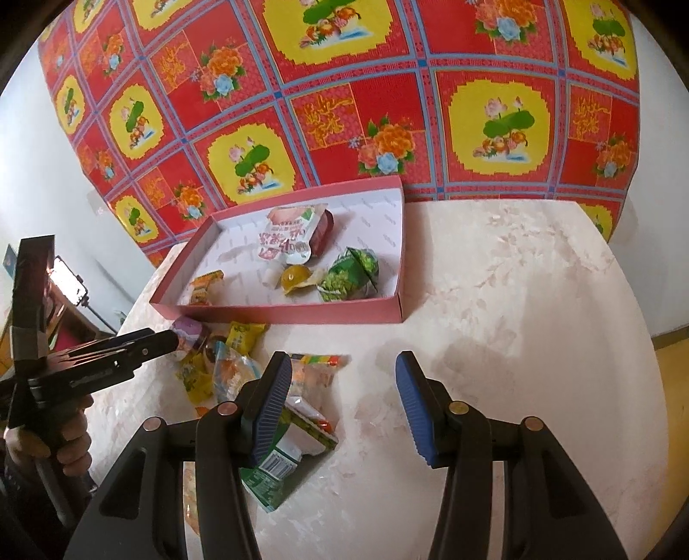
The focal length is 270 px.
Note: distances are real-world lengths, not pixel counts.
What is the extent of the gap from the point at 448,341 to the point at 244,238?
280 mm

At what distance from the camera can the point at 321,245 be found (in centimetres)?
26.1

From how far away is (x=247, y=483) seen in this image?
0.11m

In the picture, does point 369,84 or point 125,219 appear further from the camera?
point 125,219

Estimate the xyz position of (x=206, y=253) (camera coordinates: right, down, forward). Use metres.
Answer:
(-0.195, -0.048, 0.336)

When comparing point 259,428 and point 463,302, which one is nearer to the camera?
point 259,428

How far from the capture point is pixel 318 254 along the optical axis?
258 millimetres

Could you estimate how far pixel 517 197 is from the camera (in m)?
0.25

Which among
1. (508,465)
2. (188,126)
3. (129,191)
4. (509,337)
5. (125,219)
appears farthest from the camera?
(125,219)

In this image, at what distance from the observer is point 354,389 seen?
0.541 ft

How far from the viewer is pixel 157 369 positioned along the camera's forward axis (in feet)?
0.72

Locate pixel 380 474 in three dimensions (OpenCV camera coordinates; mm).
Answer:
(20, 107, 124)

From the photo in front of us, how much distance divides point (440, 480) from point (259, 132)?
351 millimetres

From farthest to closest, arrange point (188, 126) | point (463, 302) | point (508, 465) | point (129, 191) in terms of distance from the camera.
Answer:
point (129, 191) > point (188, 126) > point (463, 302) > point (508, 465)

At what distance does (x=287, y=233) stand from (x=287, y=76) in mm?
168

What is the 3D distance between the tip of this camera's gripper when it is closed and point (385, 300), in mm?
53

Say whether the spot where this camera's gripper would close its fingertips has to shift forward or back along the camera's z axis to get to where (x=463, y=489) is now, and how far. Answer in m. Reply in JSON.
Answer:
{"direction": "back", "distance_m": 0.086}

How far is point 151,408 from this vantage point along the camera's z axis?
18.9 centimetres

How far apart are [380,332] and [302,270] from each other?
86 millimetres

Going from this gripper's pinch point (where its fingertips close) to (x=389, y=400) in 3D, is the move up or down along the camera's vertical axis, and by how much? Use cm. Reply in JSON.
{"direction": "down", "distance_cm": 3.4}

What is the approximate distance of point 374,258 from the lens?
193 millimetres

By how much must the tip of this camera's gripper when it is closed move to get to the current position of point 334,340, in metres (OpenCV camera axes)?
(-0.009, 0.002, 0.065)

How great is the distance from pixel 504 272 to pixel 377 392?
0.454ft

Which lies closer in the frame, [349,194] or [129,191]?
[349,194]

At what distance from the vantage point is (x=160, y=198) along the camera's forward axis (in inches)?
13.10

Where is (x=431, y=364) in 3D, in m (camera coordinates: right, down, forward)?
(0.057, 0.050, 0.162)

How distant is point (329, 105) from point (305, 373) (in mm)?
247
